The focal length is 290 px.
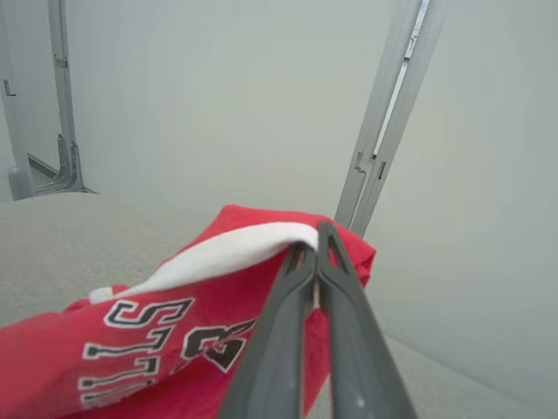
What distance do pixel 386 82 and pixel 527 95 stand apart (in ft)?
0.702

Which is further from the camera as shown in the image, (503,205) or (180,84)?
(180,84)

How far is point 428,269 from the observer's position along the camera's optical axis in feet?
1.763

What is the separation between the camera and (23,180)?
2.673 ft

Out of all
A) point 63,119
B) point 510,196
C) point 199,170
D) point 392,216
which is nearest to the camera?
point 510,196

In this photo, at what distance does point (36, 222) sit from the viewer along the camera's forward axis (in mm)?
410

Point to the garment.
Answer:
(167, 314)

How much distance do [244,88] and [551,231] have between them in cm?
63.7

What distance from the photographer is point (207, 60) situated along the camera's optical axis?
0.665 metres

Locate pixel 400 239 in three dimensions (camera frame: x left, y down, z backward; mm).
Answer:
(-242, 60, -552)

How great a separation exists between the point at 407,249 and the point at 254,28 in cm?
54.5

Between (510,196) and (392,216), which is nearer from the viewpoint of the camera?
(510,196)

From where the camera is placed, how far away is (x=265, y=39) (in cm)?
57.9

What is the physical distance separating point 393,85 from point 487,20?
15.9 cm

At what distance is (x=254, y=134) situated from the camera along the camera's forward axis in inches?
25.94

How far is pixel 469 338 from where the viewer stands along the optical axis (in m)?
0.531

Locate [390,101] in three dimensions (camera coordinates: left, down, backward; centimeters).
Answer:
(-20.0, -19.2, -49.2)

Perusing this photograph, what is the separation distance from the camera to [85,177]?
3.491ft
